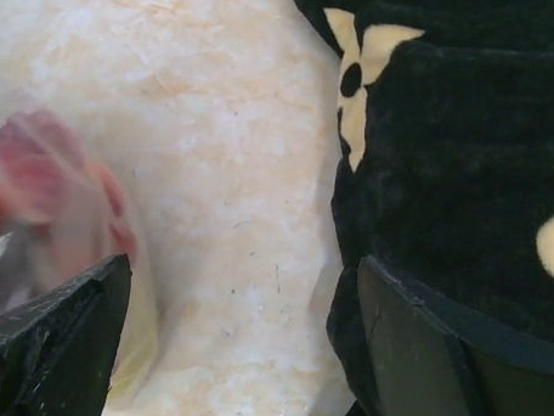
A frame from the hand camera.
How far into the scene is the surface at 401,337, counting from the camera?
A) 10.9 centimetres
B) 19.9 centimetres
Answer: A
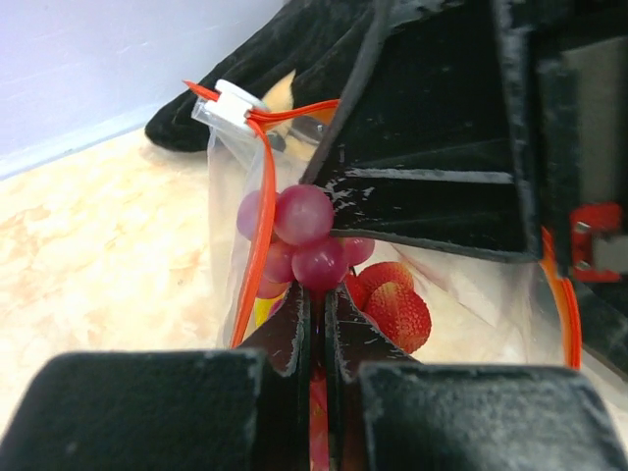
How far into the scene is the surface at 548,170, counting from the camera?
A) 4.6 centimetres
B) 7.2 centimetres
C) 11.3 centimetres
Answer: B
